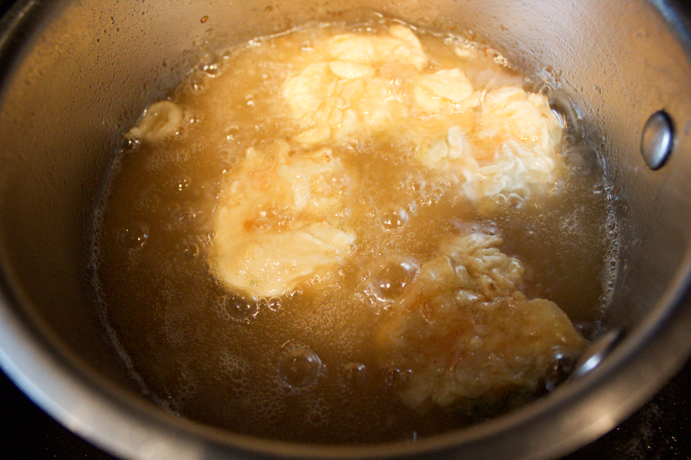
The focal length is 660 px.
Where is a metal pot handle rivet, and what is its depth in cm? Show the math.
Pixel: (657, 139)
Edge pixels: (652, 169), (661, 110)
Apparent size = sqrt((661 - 652)^2 + (169 - 110)^2) = 60 px
Physical size: about 1.8 cm
Depth = focal length * physical size / apparent size = 660 * 1.8 / 60 = 19.8 cm
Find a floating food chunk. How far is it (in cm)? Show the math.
Pixel: (470, 327)
Edge pixels: (374, 344), (561, 311)
Apparent size = sqrt((561 - 374)^2 + (344 - 311)^2) = 190 px
Physical size: about 5.3 cm
Depth = focal length * physical size / apparent size = 660 * 5.3 / 190 = 18.4 cm
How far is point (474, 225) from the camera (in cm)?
20.8
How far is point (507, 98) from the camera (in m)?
0.226
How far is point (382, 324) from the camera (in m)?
0.190
